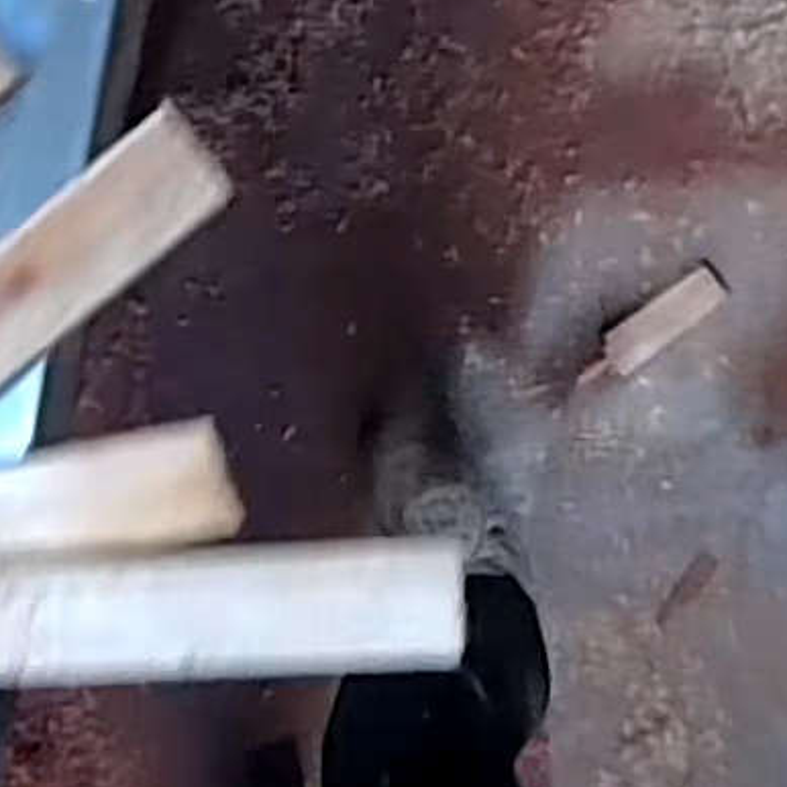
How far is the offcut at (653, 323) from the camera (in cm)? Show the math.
Opposite edges: (579, 383), (721, 277)
Real span ≈ 16.0 cm
Apparent span = √((721 − 579)² + (383 − 277)²) = 177 px
Focal length ≈ 1290 px
Distance from the camera = focal length × real span ÷ apparent span = 1290 × 16.0 ÷ 177 = 116.6 cm
